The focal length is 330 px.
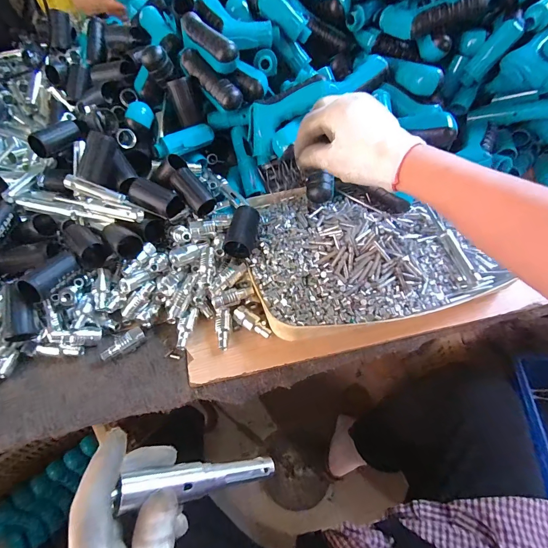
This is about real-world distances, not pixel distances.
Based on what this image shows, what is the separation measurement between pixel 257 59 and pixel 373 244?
1.075 feet

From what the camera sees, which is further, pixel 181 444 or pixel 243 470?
pixel 181 444

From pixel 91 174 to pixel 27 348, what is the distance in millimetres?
228

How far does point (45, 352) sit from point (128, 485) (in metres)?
0.254

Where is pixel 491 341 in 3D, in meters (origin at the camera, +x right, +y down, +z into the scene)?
(0.463, 0.144, 0.724)

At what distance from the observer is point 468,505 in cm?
41.2

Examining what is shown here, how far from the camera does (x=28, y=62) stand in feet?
2.060

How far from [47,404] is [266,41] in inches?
21.91

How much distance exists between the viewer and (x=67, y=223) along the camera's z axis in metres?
0.444

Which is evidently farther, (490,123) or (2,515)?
(2,515)

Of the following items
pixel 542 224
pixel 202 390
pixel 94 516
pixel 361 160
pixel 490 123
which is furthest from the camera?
pixel 490 123

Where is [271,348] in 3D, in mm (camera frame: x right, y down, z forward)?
(-3, 89, 397)

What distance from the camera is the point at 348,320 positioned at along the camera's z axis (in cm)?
36.5

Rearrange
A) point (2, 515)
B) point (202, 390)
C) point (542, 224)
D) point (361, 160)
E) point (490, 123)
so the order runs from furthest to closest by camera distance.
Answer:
1. point (2, 515)
2. point (490, 123)
3. point (202, 390)
4. point (361, 160)
5. point (542, 224)

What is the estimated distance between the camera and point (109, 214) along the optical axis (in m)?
0.424

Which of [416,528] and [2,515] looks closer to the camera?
[416,528]

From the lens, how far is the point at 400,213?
1.516ft

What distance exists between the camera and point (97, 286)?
40.7 cm

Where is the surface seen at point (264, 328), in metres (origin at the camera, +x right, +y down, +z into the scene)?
(-0.011, 0.065, 0.397)

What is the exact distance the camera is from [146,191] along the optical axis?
0.424 meters

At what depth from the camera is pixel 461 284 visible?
1.311ft

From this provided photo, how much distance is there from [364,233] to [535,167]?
38.5 centimetres

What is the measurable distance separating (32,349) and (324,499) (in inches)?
29.04
